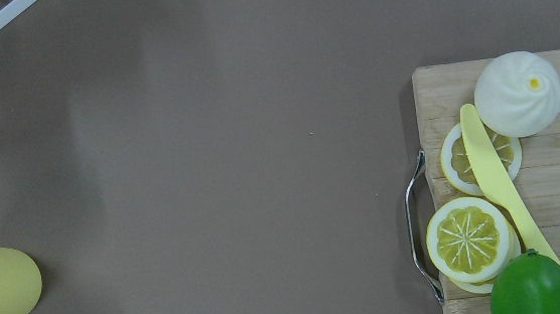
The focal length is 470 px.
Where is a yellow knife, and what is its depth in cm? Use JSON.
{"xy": [494, 179], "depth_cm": 33.6}
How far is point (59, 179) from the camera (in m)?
0.370
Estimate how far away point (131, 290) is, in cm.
36.3
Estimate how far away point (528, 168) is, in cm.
34.5
